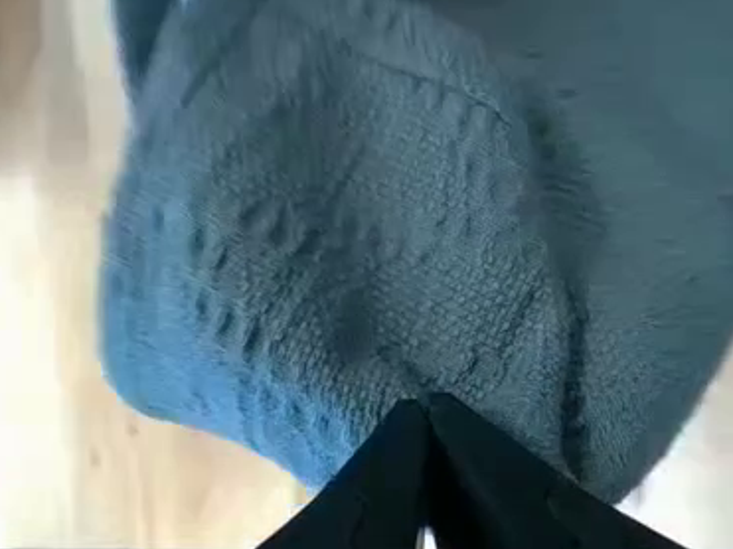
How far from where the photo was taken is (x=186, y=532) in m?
0.23

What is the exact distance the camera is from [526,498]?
67 millimetres

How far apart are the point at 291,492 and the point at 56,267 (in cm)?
12.0

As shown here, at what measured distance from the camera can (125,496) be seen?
0.23 meters

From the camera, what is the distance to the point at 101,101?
238 millimetres

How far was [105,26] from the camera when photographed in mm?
239

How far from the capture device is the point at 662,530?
0.707 feet

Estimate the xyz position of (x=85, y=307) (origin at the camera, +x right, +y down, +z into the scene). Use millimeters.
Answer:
(-103, 12, 235)

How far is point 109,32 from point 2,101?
0.05 metres

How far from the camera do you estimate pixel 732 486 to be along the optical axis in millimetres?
214

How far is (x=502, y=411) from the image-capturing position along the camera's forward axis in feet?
0.34

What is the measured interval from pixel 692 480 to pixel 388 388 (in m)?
0.17

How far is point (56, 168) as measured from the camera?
239mm

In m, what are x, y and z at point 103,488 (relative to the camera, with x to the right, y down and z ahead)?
(-0.097, 0.079, 0.232)

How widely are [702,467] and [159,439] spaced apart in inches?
7.59

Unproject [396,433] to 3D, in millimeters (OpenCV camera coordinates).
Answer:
(4, 22, 86)
